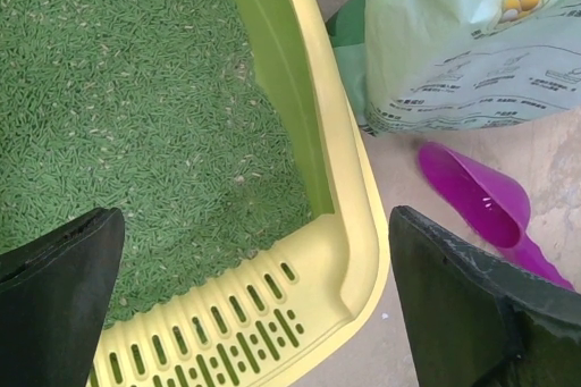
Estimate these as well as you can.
Measuring sideways from the pale green crinkled plastic bag at (511, 6), which edge of the frame, right or left, could a ruler reach in the shortest distance?
Answer:
right
If you stood where the camera is, facing the same way, which way, left or right, would you turn your head to look straight at the pale green crinkled plastic bag at (511, 6)?
Answer:
right
